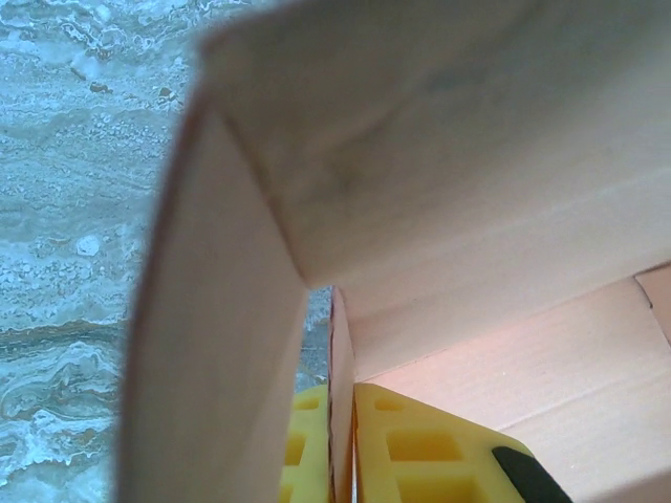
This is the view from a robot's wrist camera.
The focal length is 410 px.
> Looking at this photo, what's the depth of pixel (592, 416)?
about 178 mm
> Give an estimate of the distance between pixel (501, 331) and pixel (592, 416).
about 52 mm
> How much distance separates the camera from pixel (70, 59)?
about 212 mm
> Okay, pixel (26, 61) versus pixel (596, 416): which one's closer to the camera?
pixel (596, 416)
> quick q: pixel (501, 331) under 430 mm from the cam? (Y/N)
Y
